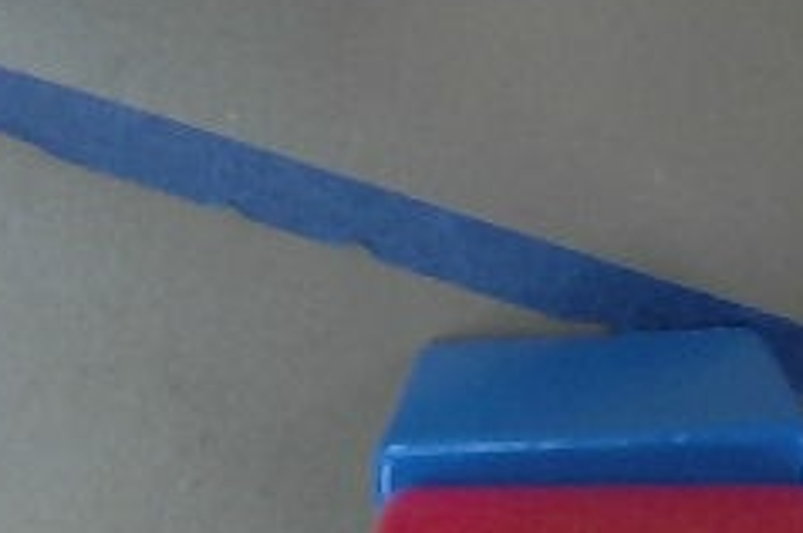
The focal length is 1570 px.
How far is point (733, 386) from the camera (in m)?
0.189
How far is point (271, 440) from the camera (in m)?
0.225
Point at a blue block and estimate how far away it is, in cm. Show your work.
Location: (689, 406)
Opposite edges: (393, 421), (797, 406)
Span in the image = √((797 - 393)² + (421 - 406)²) = 404 px
Real span ≈ 4.7 cm
Distance = focal length × real span / span in the image = 1570 × 4.7 / 404 = 18.3 cm
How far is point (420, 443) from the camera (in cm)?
17.4
